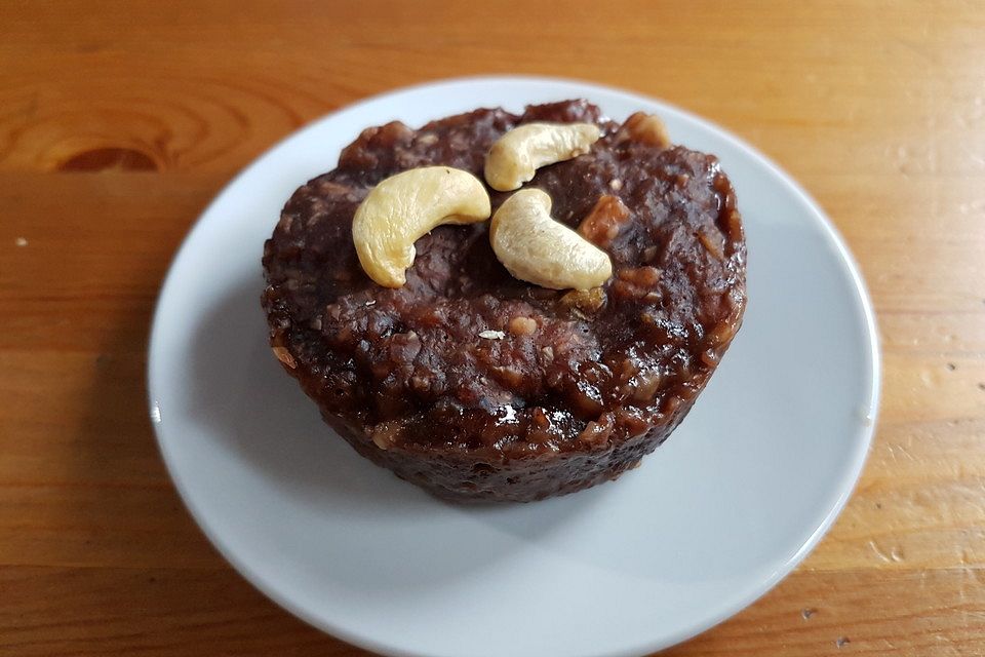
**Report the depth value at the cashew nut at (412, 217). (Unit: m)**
0.193 m

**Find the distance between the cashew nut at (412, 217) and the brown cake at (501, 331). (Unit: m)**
0.025 m

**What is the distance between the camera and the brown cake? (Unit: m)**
0.187 m

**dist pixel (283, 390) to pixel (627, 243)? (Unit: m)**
0.072 m

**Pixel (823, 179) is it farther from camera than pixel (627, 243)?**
yes

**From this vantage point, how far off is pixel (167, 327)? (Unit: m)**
0.220 m

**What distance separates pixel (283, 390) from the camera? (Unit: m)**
0.218 m

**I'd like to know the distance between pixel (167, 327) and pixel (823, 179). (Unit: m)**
0.157 m

